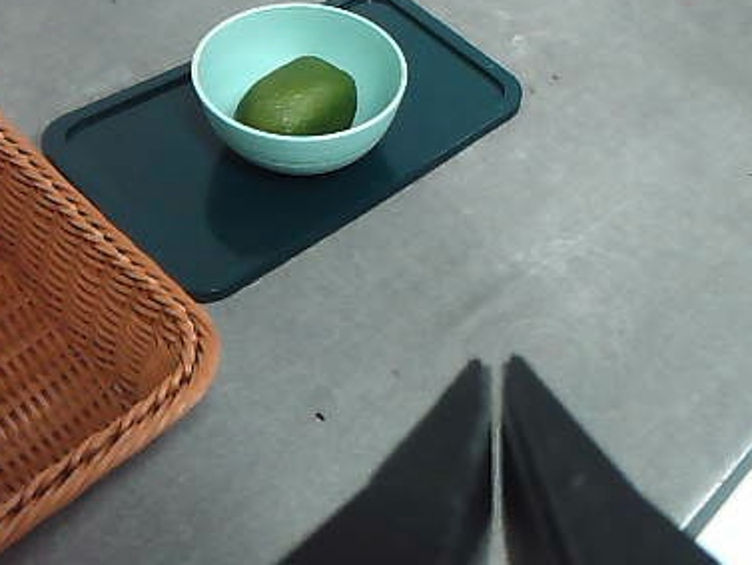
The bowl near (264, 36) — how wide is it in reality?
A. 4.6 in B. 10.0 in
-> A
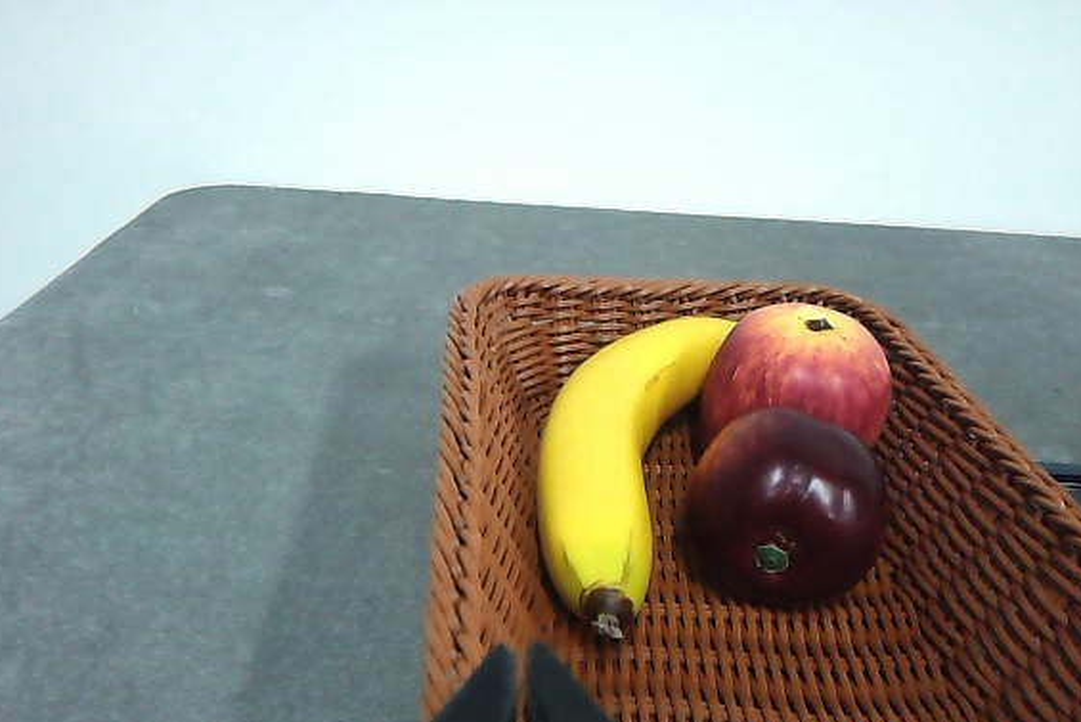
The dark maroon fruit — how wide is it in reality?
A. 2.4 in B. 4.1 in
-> A
